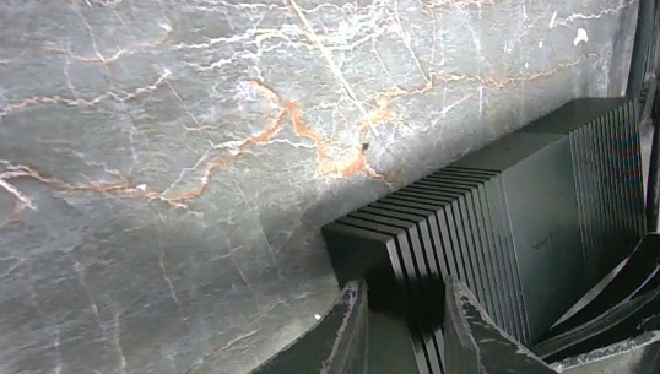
> What distance is the switch at (523, 215) from the camera at, in cm? A rough figure will do. Number only.
17
> What's the distance from my viewpoint to the point at (525, 240), in cm? A rough figure will do. Number only.
17
> Which has the larger distance to the camera, the point at (26, 106) or the point at (539, 294)?
point at (539, 294)
> What's the camera's distance to the point at (173, 202), in cm? A rough figure will do. Number only.
13
